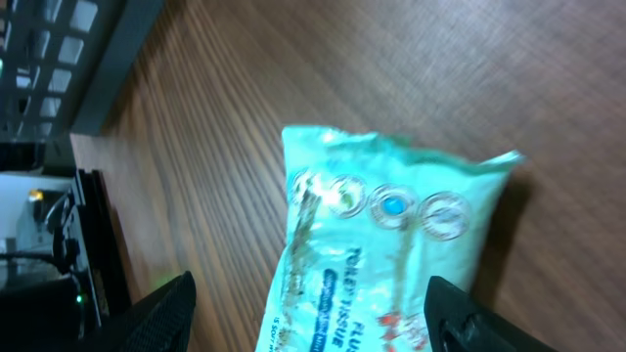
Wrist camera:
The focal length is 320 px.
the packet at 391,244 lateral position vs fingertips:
Right by 0.026 metres
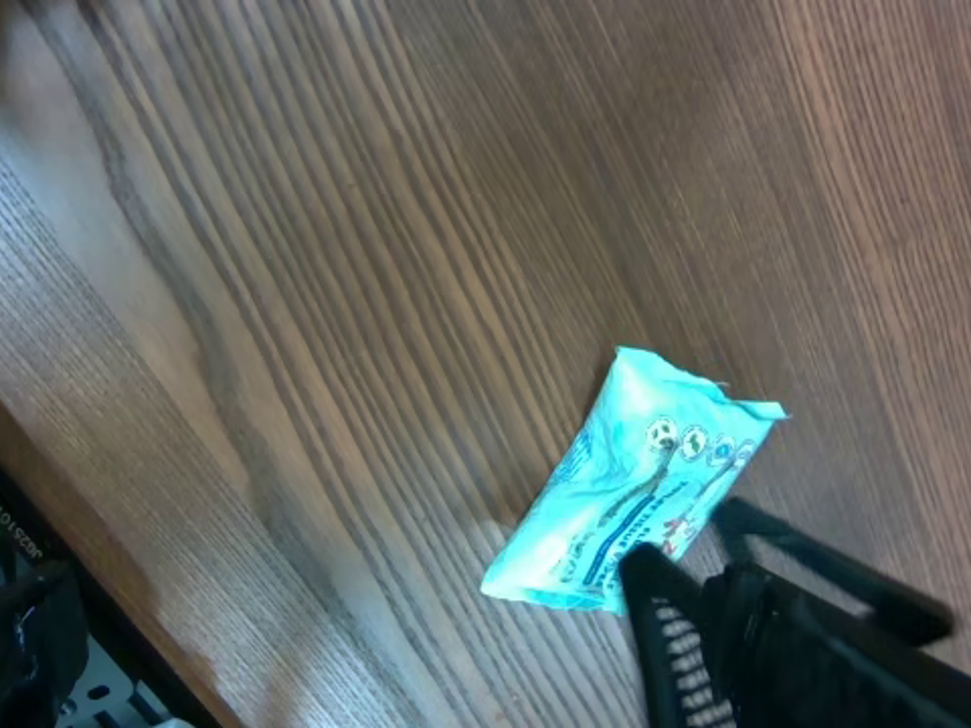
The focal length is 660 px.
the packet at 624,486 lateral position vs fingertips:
Right by 0.086 metres
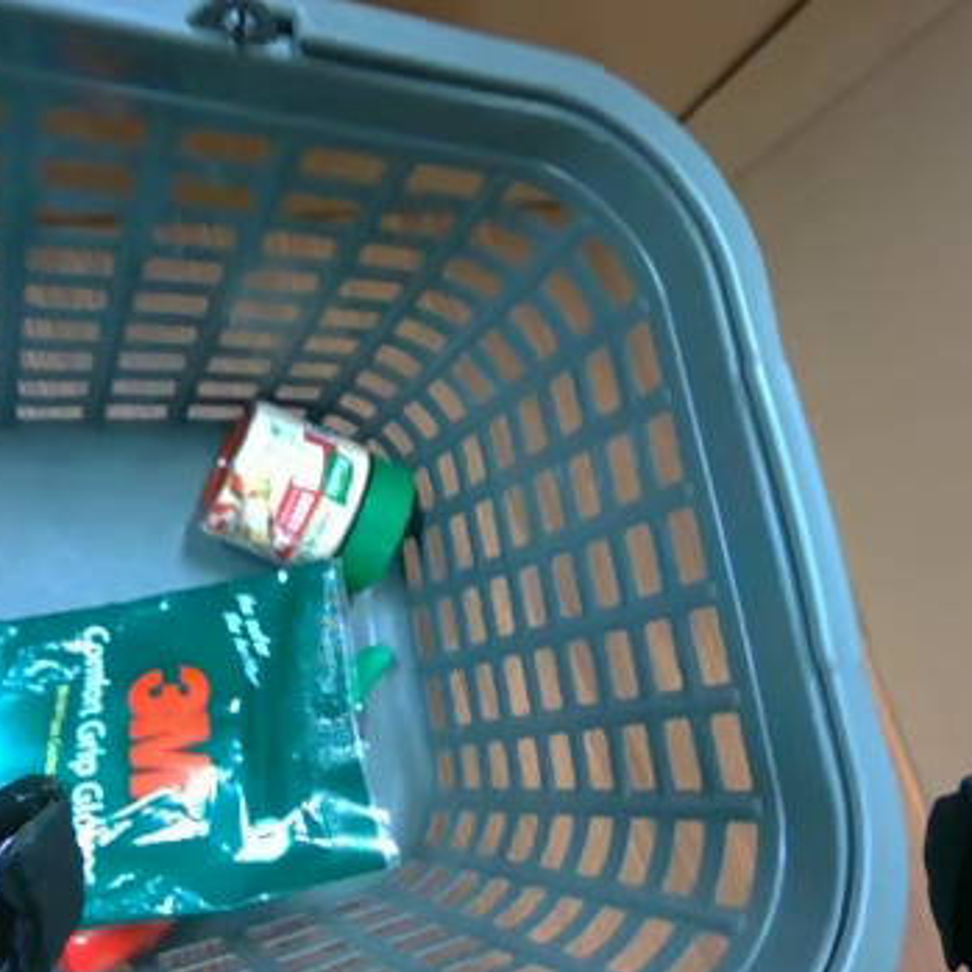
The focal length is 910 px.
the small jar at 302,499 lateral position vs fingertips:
Left by 0.093 metres
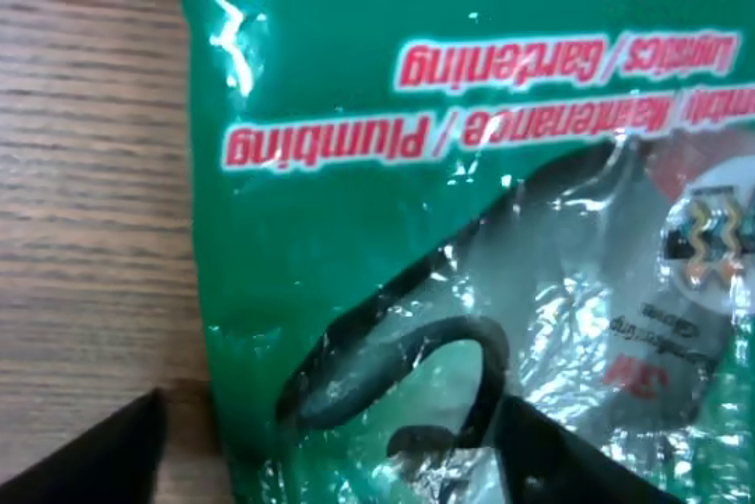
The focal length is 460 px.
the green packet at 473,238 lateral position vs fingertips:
Right by 0.030 metres
